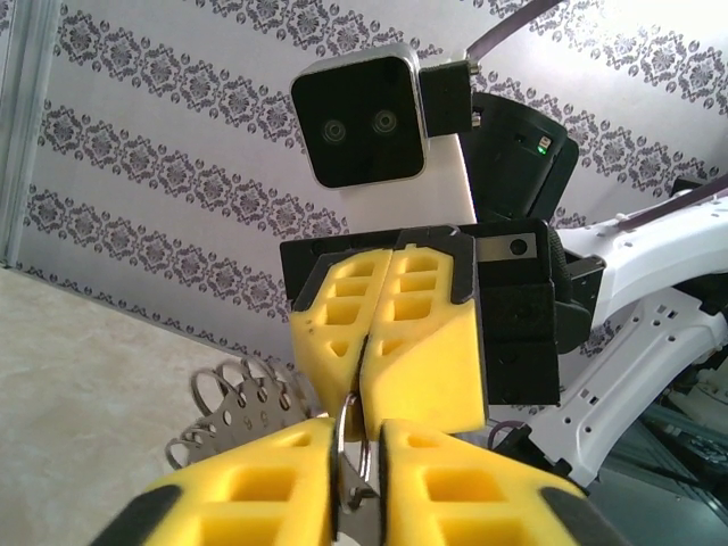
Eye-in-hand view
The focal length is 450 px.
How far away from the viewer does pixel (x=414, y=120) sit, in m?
From where the picture was taken, pixel (x=414, y=120) is about 0.154 metres away.

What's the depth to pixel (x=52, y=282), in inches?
Pixel (x=52, y=282) lies at roughly 29.1 inches from the camera.

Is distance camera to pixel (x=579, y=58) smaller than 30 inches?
Yes.

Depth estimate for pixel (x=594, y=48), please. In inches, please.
Relative to the camera, pixel (x=594, y=48) sits at a depth of 24.2 inches.

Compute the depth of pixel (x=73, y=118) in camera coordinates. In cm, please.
Looking through the camera, pixel (x=73, y=118) is about 66.6 centimetres away.

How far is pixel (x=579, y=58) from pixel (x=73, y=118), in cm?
The vector from pixel (x=579, y=58) to pixel (x=73, y=118) has a length of 74.3 centimetres.

